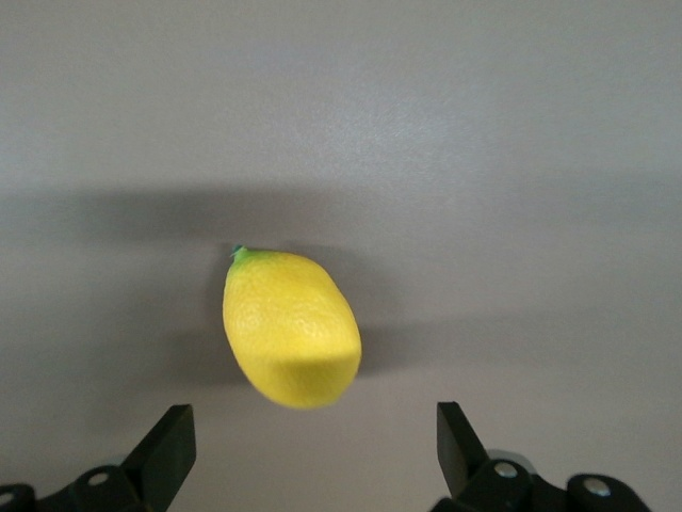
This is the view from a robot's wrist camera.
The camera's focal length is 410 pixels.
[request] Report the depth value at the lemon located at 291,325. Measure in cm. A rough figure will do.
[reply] 19 centimeters
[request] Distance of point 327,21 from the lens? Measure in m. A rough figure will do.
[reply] 0.21 meters
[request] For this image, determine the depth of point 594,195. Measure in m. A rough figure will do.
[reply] 0.23 meters
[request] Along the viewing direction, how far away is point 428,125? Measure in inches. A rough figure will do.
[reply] 9 inches
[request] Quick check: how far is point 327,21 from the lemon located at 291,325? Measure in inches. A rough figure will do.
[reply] 6 inches
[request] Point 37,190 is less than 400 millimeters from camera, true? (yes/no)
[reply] yes
